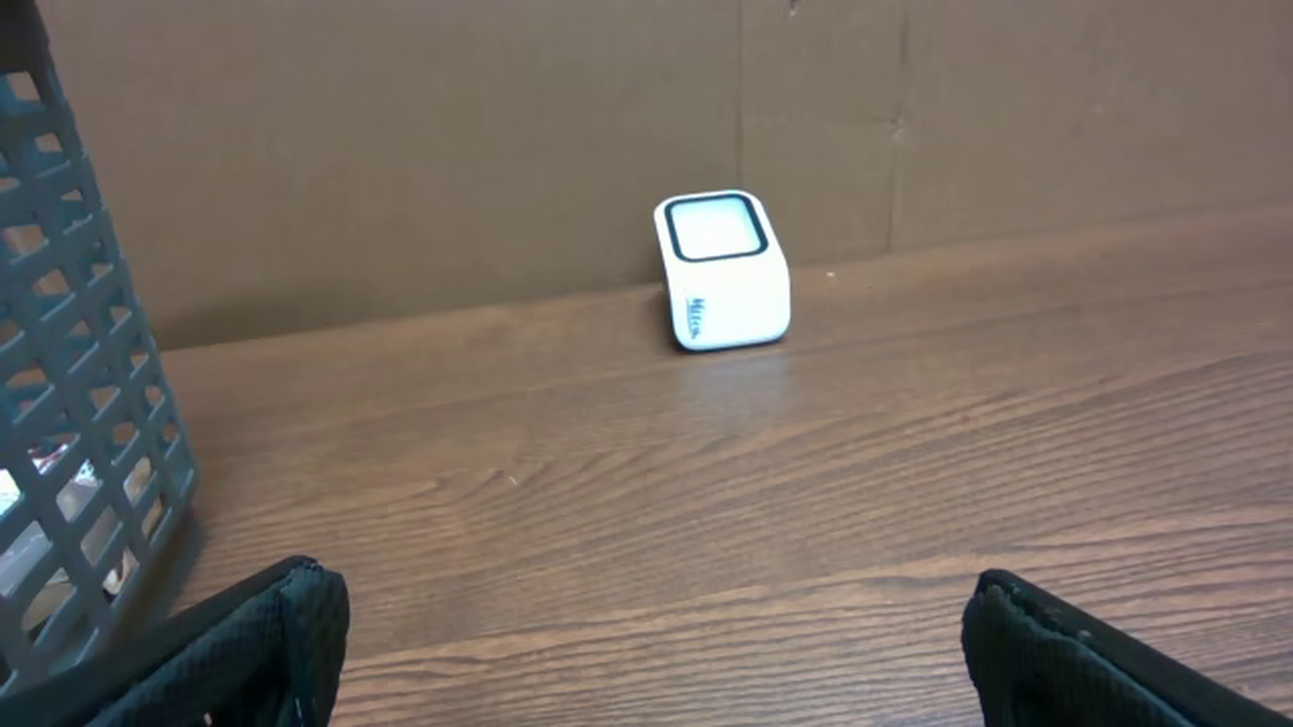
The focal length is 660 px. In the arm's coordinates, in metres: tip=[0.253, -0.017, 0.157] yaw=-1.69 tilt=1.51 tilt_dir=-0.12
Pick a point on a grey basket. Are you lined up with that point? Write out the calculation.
Grey basket: pixel (87, 410)
Spot straight below the gripper: below the picture
Gap right in the picture ≈ -0.233 m
Gap up in the picture ≈ 0.154 m
Picture right, in the arm's axes = (cos(yaw), sin(yaw)) = (cos(-1.69), sin(-1.69)) = (-0.119, -0.993)
Picture up, in the arm's axes = (-sin(yaw), cos(yaw)) = (0.993, -0.119)
Move = gap right · picture right + gap up · picture up = -0.233 · (-0.119, -0.993) + 0.154 · (0.993, -0.119) = (0.181, 0.213) m
Target = tip + move = (0.253, -0.017) + (0.181, 0.213) = (0.434, 0.196) m
Distance to move = √(0.181² + 0.213²) = 0.280 m
Lined up (within 0.02 m)? 0.280 ≥ 0.02, so no
